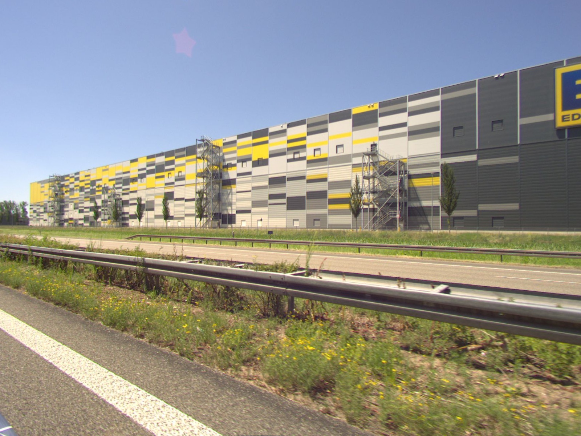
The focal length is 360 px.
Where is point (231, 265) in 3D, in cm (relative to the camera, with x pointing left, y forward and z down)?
(233, 1399, 179)

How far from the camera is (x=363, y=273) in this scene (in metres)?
12.5

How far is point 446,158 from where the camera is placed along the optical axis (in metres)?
73.4

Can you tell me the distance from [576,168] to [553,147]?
453cm

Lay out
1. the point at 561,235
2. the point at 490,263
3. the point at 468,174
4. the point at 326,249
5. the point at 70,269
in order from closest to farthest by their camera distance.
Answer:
1. the point at 70,269
2. the point at 490,263
3. the point at 326,249
4. the point at 561,235
5. the point at 468,174

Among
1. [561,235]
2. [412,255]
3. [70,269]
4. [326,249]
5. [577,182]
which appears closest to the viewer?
[70,269]

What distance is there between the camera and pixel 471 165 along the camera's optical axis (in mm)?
70650

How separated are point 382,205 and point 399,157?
33.8 ft

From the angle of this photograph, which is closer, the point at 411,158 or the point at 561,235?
the point at 561,235

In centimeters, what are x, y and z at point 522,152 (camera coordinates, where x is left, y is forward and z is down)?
(-4001, 6616, -1111)

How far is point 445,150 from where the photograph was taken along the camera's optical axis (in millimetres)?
73549

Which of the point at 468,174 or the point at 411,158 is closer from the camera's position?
the point at 468,174

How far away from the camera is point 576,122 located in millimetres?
61691

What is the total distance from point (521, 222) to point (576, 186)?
909cm

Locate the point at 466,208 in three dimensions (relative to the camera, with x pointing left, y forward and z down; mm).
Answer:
(-32944, 71108, -1676)

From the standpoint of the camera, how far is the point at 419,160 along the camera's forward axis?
7642 centimetres

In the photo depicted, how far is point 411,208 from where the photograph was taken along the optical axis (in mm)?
77114

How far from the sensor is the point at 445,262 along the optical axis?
1945 cm

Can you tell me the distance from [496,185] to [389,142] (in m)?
22.4

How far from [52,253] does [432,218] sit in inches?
2459

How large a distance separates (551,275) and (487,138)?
2503 inches

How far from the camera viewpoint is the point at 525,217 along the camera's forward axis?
65624mm

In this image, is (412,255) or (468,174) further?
(468,174)
